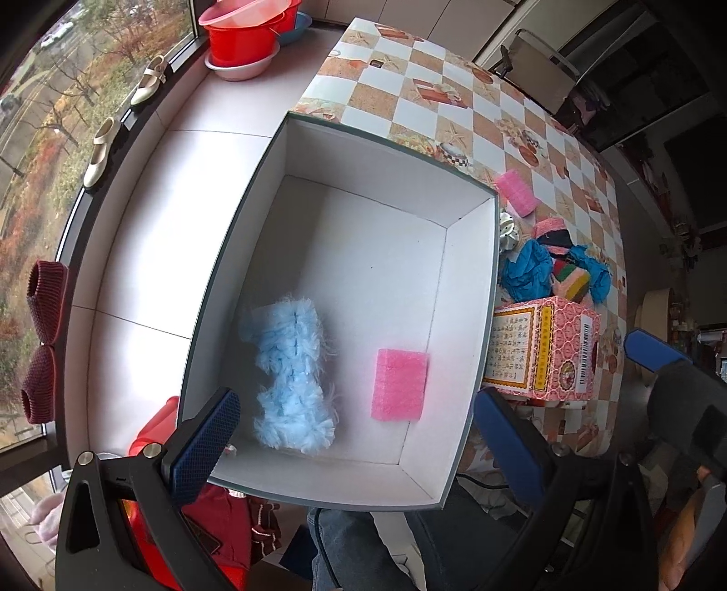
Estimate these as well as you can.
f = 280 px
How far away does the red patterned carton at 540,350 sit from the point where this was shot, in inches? 6.7 in.
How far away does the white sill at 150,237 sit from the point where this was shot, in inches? 27.8 in.
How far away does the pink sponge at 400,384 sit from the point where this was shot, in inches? 10.0 in.
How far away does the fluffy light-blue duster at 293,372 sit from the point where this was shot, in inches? 8.7 in.
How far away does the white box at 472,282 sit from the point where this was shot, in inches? 9.2 in.
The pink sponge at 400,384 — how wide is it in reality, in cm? 5.1 cm.
